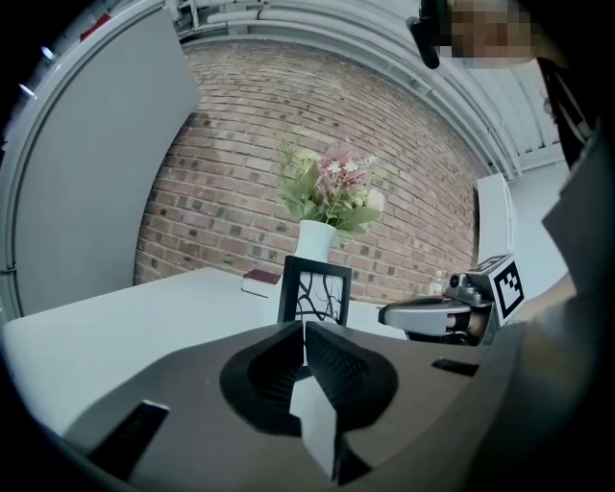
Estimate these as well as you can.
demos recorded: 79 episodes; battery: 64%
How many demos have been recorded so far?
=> 79 episodes
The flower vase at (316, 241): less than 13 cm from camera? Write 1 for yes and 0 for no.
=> 0
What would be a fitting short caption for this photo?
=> Gripper facing a tabletop display
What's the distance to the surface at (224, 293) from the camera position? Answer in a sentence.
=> The camera's distance to the surface at (224, 293) comes out to 34.5 cm.
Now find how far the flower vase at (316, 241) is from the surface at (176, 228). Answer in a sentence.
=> The real-world distance between the surface at (176, 228) and the flower vase at (316, 241) is approximately 64.7 cm.
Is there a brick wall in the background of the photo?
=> Yes, a brick wall stands behind the table.
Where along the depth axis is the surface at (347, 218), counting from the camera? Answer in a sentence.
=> The camera is separated from the surface at (347, 218) by 20.2 cm.
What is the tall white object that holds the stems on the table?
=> It is a vase with a bouquet in it.
